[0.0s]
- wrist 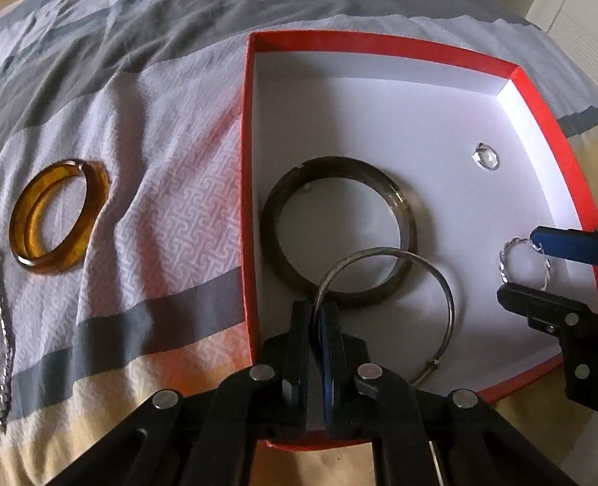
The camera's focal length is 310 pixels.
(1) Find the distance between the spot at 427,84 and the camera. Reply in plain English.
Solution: I'd say 7.5 inches.
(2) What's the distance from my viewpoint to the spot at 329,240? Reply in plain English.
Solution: Somewhere near 5.7 inches.
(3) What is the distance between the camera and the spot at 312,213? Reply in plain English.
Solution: It's about 5.9 inches away.
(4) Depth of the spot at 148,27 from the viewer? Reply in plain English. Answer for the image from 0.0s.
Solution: The camera is 8.7 inches from the spot at 148,27.
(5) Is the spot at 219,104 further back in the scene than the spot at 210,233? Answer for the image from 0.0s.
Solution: Yes.
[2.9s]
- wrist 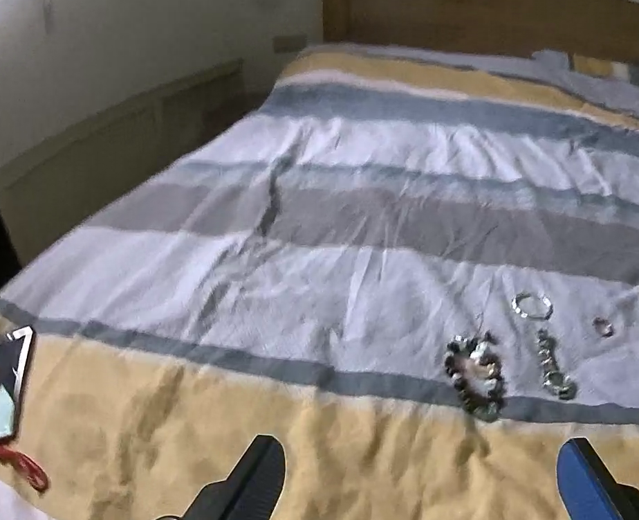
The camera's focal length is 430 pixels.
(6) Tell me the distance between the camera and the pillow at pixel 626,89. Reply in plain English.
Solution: Looks like 48.4 inches.
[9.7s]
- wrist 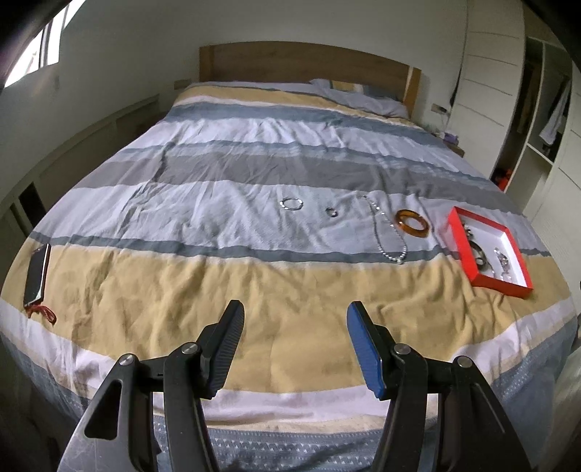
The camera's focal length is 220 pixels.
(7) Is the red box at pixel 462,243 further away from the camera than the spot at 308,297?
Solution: Yes.
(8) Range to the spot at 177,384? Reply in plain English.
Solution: It's about 2.1 inches away.
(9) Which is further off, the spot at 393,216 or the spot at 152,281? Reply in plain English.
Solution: The spot at 393,216, I'd say.
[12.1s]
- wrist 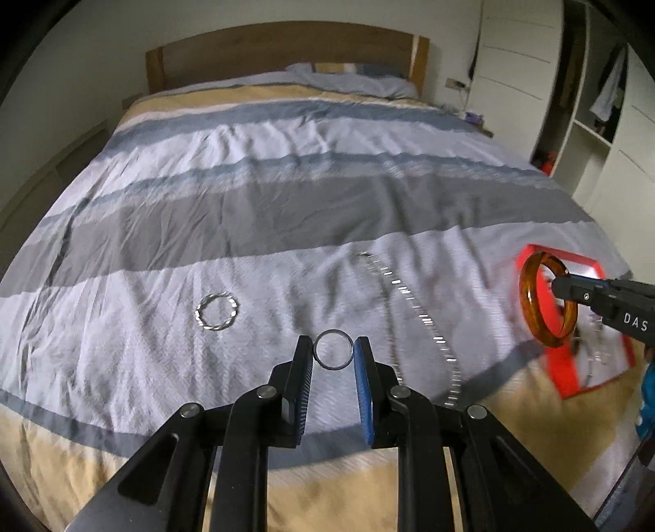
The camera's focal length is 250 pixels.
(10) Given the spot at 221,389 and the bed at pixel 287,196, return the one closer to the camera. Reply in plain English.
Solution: the spot at 221,389
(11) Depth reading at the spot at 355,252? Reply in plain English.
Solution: Roughly 10.6 inches.
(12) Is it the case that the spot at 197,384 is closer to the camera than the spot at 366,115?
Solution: Yes.
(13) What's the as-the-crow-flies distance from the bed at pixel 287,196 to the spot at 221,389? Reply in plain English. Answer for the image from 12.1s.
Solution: Looks like 10.1 inches.
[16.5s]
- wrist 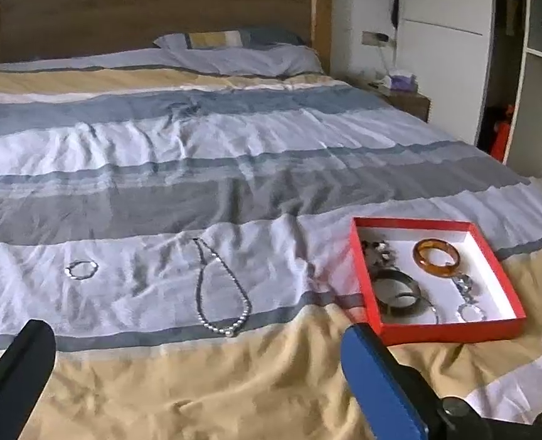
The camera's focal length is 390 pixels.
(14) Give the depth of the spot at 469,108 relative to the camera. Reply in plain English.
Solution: Approximately 66.6 inches.
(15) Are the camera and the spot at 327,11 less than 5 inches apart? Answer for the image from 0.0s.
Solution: No.
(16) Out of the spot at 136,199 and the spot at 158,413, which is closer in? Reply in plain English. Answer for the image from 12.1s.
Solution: Closer: the spot at 158,413
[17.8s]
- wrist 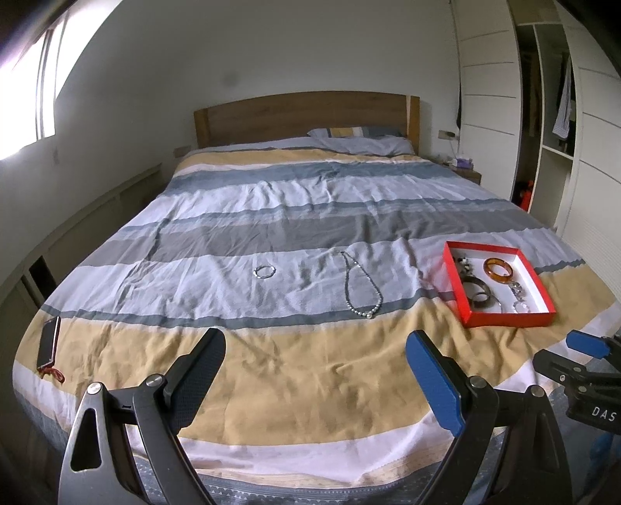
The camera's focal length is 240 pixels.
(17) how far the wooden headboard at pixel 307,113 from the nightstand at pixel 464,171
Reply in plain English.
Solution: 53.5 inches
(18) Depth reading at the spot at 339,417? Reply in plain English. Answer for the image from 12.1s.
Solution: It's about 6.4 inches away.
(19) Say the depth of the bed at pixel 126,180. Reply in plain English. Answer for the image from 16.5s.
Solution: 26.4 inches from the camera.
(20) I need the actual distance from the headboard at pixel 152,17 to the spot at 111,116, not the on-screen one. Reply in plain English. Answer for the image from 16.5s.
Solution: Looks like 36.2 inches.
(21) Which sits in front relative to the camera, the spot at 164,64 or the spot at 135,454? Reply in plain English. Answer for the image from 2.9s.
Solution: The spot at 135,454 is closest.
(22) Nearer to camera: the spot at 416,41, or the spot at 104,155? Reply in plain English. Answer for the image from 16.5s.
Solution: The nearer one is the spot at 104,155.
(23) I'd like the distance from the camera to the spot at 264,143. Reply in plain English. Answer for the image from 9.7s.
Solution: About 24.4 inches from the camera.
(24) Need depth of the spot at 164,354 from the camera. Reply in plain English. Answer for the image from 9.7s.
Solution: Approximately 7.8 inches.
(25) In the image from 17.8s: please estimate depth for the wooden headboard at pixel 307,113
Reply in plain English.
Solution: Depth: 62.2 inches.
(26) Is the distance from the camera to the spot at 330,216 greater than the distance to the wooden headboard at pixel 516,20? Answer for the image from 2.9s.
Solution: No.
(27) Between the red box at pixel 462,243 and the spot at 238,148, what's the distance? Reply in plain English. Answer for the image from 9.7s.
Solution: Just about 24.1 inches.
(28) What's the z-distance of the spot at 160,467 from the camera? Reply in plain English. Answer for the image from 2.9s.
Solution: Around 10.9 inches.
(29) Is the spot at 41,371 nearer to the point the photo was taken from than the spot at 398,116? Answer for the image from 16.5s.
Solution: Yes.
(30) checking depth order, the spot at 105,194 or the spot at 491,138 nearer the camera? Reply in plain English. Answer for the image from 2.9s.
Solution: Pretty sure it's the spot at 491,138.
